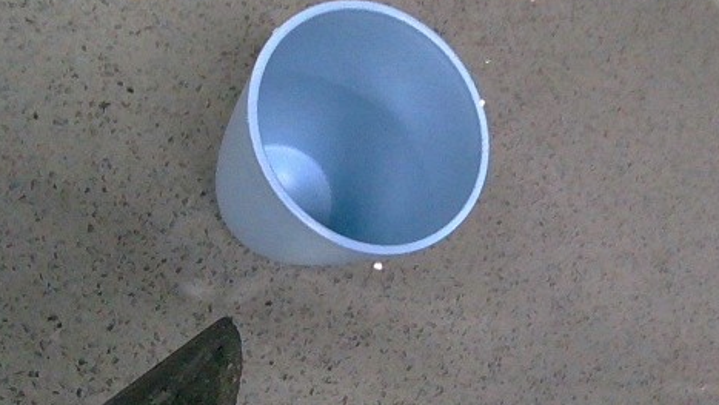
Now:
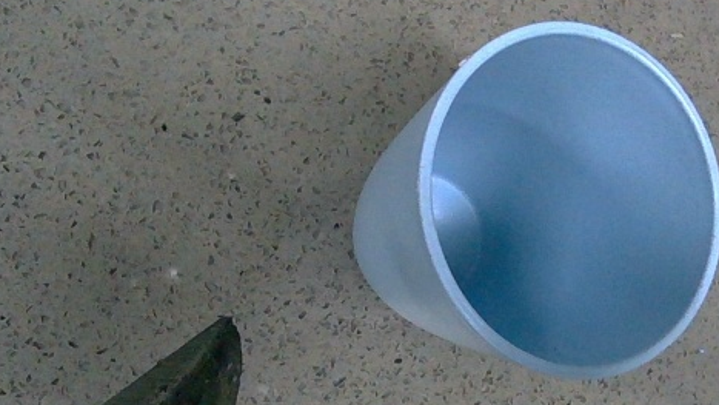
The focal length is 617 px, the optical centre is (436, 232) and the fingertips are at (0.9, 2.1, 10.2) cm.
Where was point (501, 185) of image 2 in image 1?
[337, 146]
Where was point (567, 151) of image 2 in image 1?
[382, 111]
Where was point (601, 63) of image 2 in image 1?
[386, 37]
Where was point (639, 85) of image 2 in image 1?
[418, 47]
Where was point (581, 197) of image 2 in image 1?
[397, 149]
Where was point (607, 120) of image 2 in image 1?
[403, 81]
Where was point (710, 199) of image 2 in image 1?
[480, 139]
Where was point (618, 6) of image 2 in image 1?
[433, 2]
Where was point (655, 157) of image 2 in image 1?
[440, 109]
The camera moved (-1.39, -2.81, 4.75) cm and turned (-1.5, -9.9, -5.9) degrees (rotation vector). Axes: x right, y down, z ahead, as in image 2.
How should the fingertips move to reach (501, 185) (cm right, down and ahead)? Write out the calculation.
Same point in image 1: (337, 146)
Lens distortion: small
Corrected for the turn = (337, 146) rotated by (1.5, 9.9, 5.9) degrees = (454, 126)
Shift in y = 126 - 185 = -59 px
Pixels from centre = 126 - 232 = -106 px
Depth = (focal length * move down - pixels from centre * move ahead) / shift = (617 * (-2.81) - (-106) * 4.75) / (-59) = (-1733.77 - (-503.5)) / (-59) = -1230.27 / (-59) = 20.9 cm
Right of the camera = (x - centre x) * depth / focal length = (501 - 436) * 20.9 / 617 = 2.2 cm
Down from the camera = (y - centre y) * depth / focal length = (185 - 232) * 20.9 / 617 = -1.6 cm
From the fingertips = (right, down, depth) - fingertips = (2.2, -1.6, 20.9) - (0.9, 2.1, 10.2) = (1.3, -3.7, 10.7) cm
Is that point where the fingertips would close? no
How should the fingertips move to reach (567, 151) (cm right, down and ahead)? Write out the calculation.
Same point in image 1: (382, 111)
Lens distortion: small
Corrected for the turn = (382, 111) rotated by (1.5, 9.9, 5.9) degrees = (502, 94)
Shift in x = 502 - 567 = -65 px
Pixels from centre = 502 - 436 = 66 px
Depth = (focal length * move right - pixels from centre * move ahead) / shift = (617 * (-1.39) - 66 * 4.75) / (-65) = (-857.63 - 313.5) / (-65) = -1171.13 / (-65) = 18.0 cm
Right of the camera = (x - centre x) * depth / focal length = (567 - 436) * 18.0 / 617 = 3.8 cm
Down from the camera = (y - centre y) * depth / focal length = (151 - 232) * 18.0 / 617 = -2.4 cm
From the fingertips = (right, down, depth) - fingertips = (3.8, -2.4, 18.0) - (0.9, 2.1, 10.2) = (2.9, -4.5, 7.8) cm
Is that point where the fingertips would close? no
